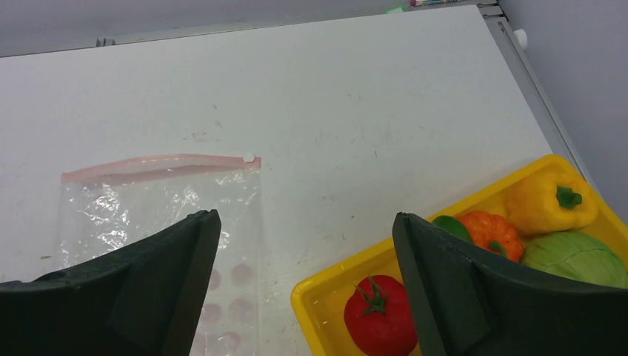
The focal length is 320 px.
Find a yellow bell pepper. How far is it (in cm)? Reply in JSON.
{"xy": [551, 202], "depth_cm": 34.5}
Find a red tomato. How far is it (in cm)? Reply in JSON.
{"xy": [378, 315], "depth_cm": 31.5}
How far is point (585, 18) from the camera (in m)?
0.461
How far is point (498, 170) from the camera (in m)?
0.453
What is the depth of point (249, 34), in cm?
56.0
